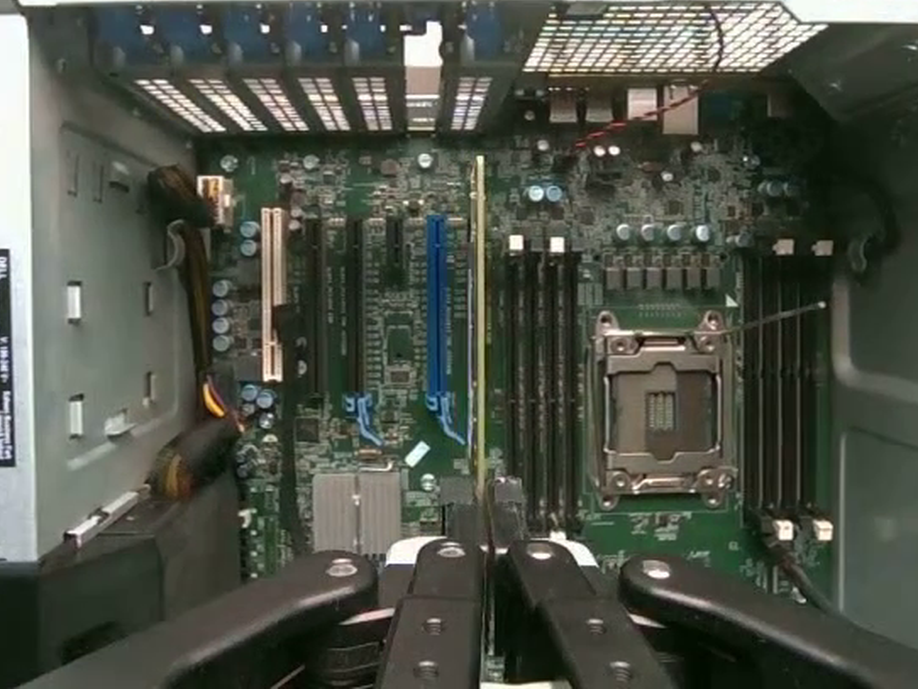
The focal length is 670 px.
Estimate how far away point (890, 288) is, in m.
0.31
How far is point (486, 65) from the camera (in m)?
0.24
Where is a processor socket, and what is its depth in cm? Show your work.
Pixel: (661, 385)
Edge pixels: (662, 330), (662, 493)
Span in pixels = 493 - 330 = 163 px
Physical span ≈ 8.4 cm
Distance = focal length × physical span / span in pixels = 670 × 8.4 / 163 = 34.5 cm
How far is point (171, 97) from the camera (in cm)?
26.8
